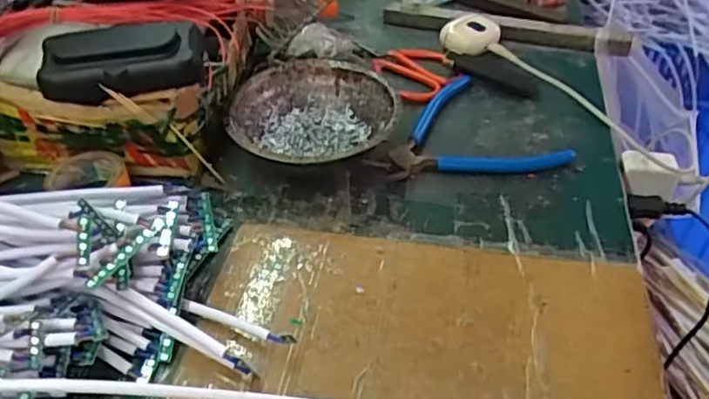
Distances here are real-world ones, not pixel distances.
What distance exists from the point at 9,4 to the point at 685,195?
0.69 meters

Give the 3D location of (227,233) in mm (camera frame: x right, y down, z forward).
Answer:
(-85, 22, 433)

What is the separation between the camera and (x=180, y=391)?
32.0cm

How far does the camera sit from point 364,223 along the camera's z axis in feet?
1.45

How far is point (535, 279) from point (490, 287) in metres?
0.03

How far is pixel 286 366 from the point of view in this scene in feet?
1.18

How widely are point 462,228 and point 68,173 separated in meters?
0.28

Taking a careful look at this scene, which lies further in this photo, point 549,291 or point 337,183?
point 337,183

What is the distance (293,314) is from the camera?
38.1cm

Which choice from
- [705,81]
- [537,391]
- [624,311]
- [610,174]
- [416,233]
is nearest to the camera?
[537,391]

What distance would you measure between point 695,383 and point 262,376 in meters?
0.54

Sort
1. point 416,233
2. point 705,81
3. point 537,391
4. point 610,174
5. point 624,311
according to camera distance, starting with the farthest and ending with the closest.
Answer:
point 705,81
point 610,174
point 416,233
point 624,311
point 537,391

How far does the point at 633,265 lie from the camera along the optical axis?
0.41 metres

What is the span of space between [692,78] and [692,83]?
0.47 inches

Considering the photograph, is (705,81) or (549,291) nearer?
(549,291)

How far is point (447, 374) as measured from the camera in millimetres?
352

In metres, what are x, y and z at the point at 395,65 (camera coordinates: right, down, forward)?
(0.038, -0.121, 0.588)

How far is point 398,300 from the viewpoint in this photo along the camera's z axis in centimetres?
38.9

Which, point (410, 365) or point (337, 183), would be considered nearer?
point (410, 365)

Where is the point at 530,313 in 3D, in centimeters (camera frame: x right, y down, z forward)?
(10.4, 6.7, 38.3)

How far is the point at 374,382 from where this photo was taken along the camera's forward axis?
1.138 feet

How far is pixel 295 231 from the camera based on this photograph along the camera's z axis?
0.43 metres

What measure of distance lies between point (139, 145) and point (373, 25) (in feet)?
0.97
